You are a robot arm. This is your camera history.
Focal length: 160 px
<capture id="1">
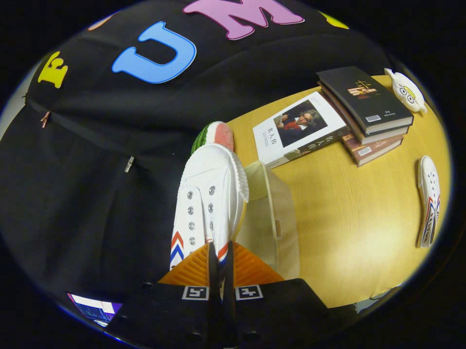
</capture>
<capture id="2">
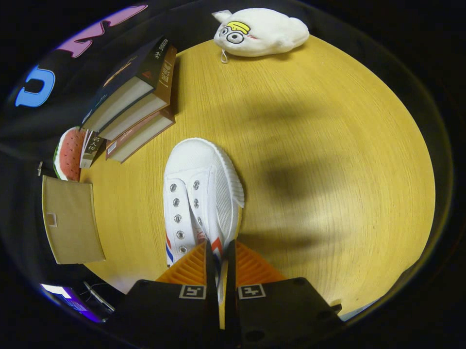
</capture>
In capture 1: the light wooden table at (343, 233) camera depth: 27.9 centimetres
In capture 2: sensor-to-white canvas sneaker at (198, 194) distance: 14.5 centimetres
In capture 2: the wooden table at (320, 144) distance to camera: 16.2 centimetres
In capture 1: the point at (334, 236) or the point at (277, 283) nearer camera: the point at (277, 283)
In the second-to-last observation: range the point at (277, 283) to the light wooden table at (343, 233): 32.8 centimetres
